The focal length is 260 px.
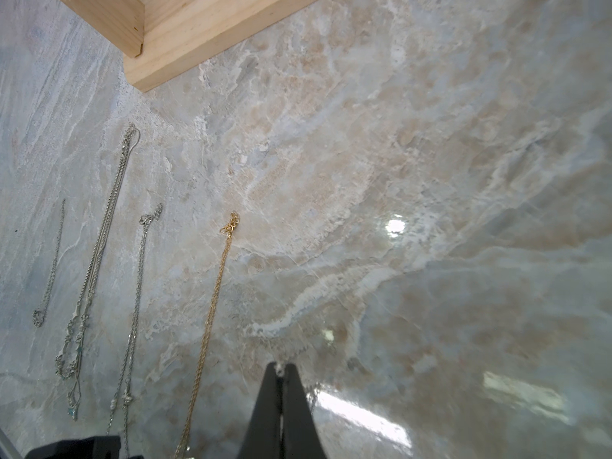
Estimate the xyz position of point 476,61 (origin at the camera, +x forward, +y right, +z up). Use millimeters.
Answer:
(126, 78, 72)

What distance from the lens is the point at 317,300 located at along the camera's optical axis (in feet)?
0.465

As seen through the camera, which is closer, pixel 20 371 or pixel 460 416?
pixel 460 416

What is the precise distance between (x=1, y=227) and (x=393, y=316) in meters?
0.498

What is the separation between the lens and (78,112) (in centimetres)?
26.5

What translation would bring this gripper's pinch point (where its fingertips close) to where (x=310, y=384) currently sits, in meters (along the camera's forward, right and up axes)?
(0.043, 0.009, -0.027)

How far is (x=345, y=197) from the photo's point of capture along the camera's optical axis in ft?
0.467

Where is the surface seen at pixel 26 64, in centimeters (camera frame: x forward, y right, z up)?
(33.9, -40.6, 22.4)

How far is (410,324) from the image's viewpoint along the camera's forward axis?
0.124m

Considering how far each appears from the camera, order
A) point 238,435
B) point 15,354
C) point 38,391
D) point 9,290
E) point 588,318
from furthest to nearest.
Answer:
point 9,290 > point 15,354 > point 38,391 > point 238,435 > point 588,318

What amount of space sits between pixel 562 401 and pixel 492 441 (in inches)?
1.13

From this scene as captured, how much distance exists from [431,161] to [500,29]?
0.061 meters

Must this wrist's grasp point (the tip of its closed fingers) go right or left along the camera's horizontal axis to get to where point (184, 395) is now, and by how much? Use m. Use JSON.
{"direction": "left", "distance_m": 0.075}

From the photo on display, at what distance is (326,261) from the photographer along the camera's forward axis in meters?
0.142

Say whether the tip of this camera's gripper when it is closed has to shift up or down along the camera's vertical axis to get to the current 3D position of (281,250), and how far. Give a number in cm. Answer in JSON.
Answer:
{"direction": "up", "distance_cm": 3.9}

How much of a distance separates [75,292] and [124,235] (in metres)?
0.084

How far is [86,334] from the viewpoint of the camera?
0.217 meters

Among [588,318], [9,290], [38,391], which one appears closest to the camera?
[588,318]

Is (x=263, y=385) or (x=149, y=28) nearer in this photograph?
(x=263, y=385)

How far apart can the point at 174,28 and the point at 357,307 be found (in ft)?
0.778

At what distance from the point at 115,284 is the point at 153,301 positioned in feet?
0.169

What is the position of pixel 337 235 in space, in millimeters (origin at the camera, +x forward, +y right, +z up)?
(142, 16, -3)

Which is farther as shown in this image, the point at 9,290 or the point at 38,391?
the point at 9,290

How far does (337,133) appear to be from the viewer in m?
0.148

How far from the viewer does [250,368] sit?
0.499 ft

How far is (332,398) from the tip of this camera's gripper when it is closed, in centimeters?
5.3

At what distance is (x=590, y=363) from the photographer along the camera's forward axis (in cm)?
10.2
